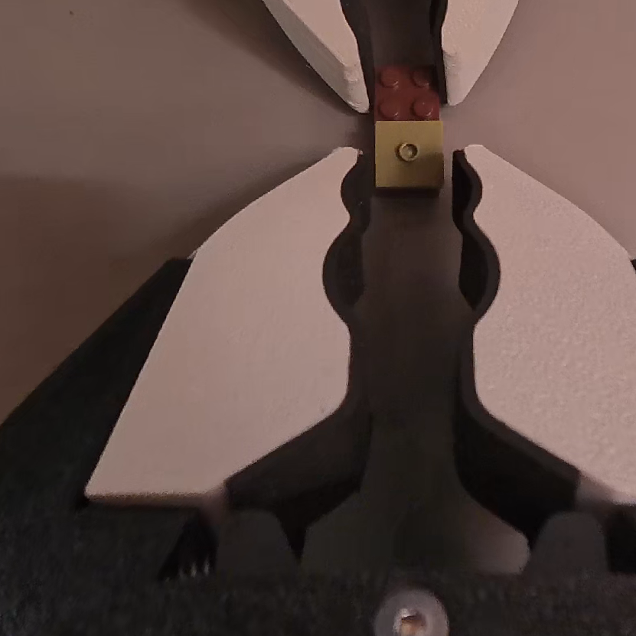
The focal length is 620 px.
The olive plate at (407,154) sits 13.8 centimetres from the camera.
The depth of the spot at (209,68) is 16.1 centimetres.
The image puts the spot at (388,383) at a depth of 15.2 centimetres.
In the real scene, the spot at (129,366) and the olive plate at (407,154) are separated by 8.2 centimetres, point to point.
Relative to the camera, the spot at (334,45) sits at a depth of 13.0 centimetres.
